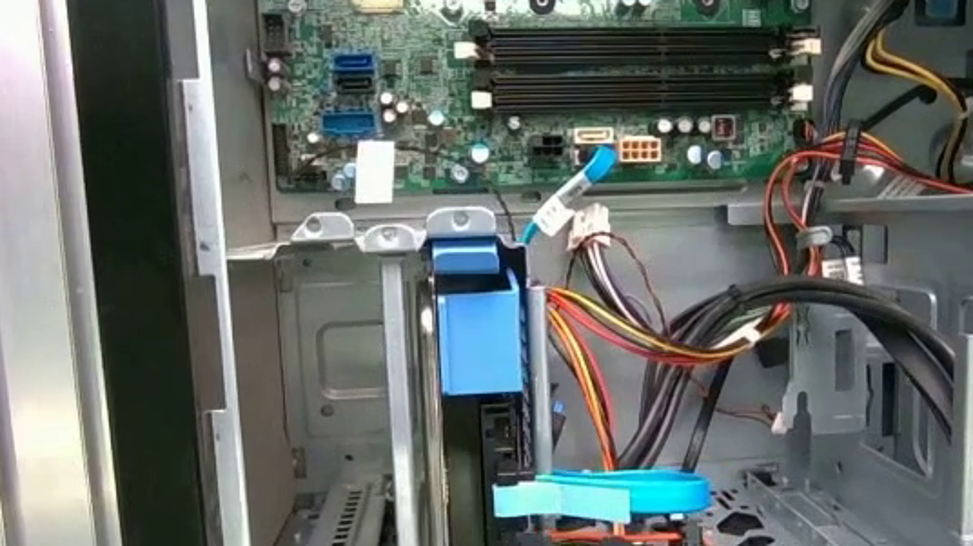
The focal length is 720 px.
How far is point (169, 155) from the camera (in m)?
0.16
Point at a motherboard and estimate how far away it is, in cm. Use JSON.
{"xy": [492, 9], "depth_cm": 31.0}
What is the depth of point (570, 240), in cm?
32.9
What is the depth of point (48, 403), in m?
0.32
